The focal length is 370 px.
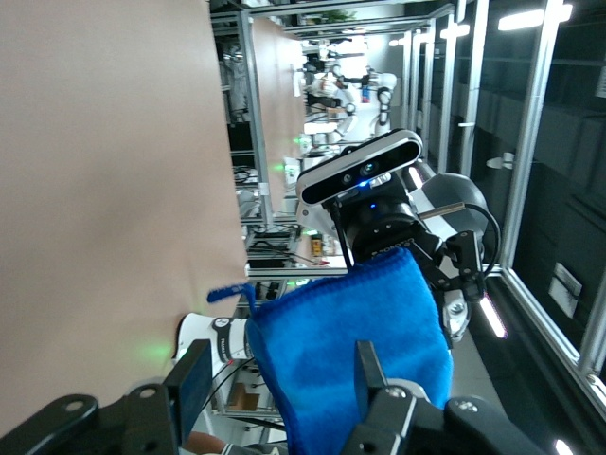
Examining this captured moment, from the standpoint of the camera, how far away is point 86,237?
0.68m

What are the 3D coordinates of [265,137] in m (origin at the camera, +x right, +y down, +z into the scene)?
(-0.251, -0.583, 2.285)

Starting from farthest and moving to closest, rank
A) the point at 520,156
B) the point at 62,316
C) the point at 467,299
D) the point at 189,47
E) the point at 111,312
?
1. the point at 520,156
2. the point at 189,47
3. the point at 111,312
4. the point at 62,316
5. the point at 467,299

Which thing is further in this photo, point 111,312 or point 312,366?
point 111,312

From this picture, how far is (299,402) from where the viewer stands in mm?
190

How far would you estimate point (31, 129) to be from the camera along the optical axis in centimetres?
56.6

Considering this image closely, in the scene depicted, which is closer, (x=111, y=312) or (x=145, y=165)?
(x=111, y=312)

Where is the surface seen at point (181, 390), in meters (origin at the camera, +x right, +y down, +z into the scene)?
(-0.041, 0.052, 0.119)

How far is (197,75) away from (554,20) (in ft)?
3.99

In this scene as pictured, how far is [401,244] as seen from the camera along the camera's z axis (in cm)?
34.3

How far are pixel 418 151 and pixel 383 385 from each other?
269 millimetres

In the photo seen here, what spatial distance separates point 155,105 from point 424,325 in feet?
3.12

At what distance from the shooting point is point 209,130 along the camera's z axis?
132.8 cm

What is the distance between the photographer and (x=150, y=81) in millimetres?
923

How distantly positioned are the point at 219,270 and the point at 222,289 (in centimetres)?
119.2

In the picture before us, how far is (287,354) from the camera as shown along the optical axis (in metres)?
0.19

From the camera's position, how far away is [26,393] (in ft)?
1.77
